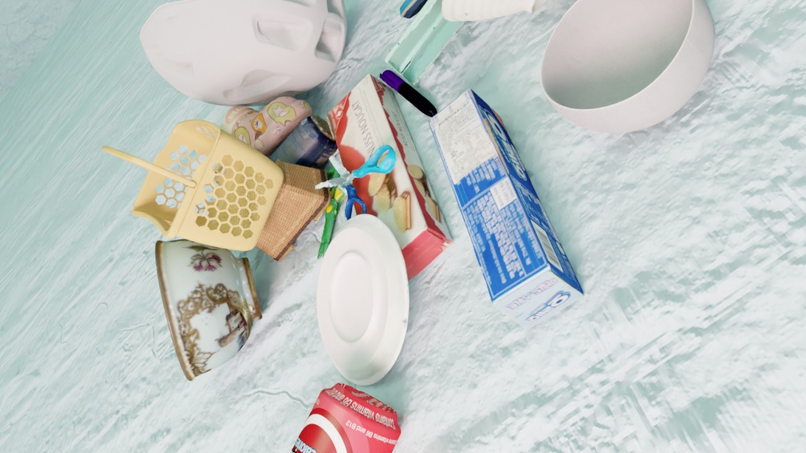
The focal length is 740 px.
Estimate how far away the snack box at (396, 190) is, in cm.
77.6
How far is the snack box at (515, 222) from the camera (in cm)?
62.3
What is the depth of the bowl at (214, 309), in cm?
82.6
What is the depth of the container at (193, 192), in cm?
81.7
